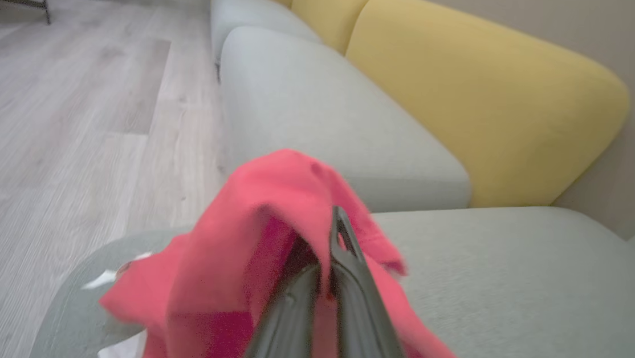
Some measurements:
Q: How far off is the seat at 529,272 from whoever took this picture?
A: It's roughly 0.459 metres from the lens.
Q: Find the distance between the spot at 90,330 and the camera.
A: Approximately 0.260 metres.
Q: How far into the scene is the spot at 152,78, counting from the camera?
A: Approximately 1.418 metres.
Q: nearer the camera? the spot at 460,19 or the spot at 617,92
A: Closer: the spot at 617,92
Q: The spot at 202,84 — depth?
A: The depth is 1.527 metres.
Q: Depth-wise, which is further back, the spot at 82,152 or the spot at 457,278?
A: The spot at 82,152, it's more distant.
